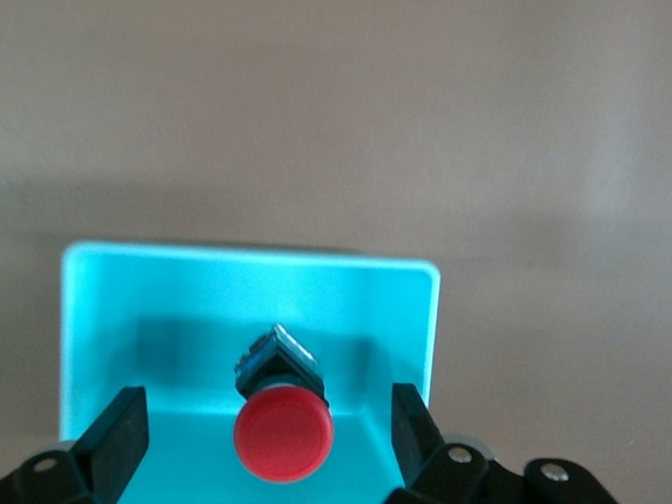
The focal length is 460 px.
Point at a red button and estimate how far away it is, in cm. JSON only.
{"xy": [284, 430], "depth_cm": 17.1}
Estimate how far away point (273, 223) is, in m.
0.24
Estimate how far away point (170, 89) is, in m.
0.23
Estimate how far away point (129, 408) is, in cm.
13.7
